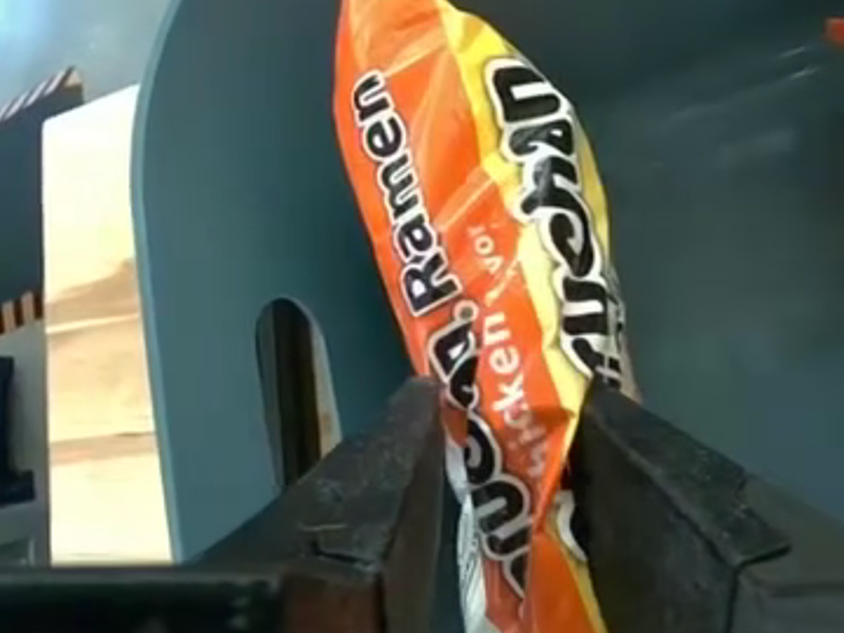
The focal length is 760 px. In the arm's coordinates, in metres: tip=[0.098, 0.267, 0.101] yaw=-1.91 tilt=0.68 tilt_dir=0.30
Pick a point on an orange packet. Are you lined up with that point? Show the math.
Orange packet: at (486, 270)
Going straight down, the gripper lands at: (506, 409)
Gap right in the image ≈ 0.002 m
Gap up in the image ≈ 0.018 m
Image right, in the arm's axes = (cos(yaw), sin(yaw)) = (cos(-1.91), sin(-1.91)) = (-0.333, -0.943)
Image up, in the arm's axes = (-sin(yaw), cos(yaw)) = (0.943, -0.333)
Move = gap right × image right + gap up × image up = 0.002 × (-0.333, -0.943) + 0.018 × (0.943, -0.333) = (0.016, -0.008) m
Target = tip + move = (0.098, 0.267) + (0.016, -0.008) = (0.114, 0.259) m
Length of the move = √(0.016² + (-0.008)²) = 0.018 m
Lined up (within 0.02 m)? 0.018 < 0.02, so yes
